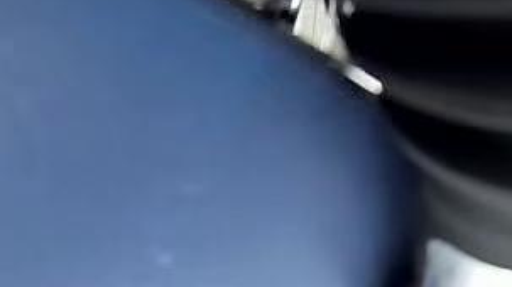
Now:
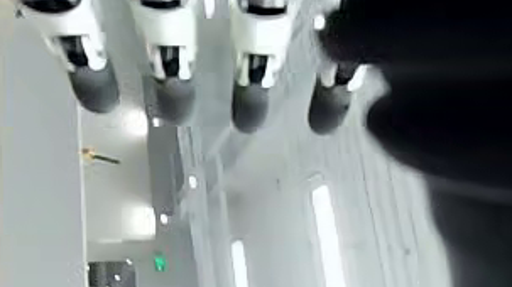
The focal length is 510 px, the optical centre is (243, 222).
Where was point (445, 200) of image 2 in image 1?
on the gripper
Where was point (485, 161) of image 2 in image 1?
on the gripper
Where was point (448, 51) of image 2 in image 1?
on the gripper
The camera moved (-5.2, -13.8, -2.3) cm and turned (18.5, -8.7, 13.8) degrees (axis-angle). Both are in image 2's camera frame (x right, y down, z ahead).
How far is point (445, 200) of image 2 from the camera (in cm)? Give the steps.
Match in image 1: it moves with the camera, so can't triangulate
Estimated depth ≈ 7.0 cm
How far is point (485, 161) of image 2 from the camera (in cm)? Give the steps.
Match in image 1: it moves with the camera, so can't triangulate
Estimated depth ≈ 6.0 cm
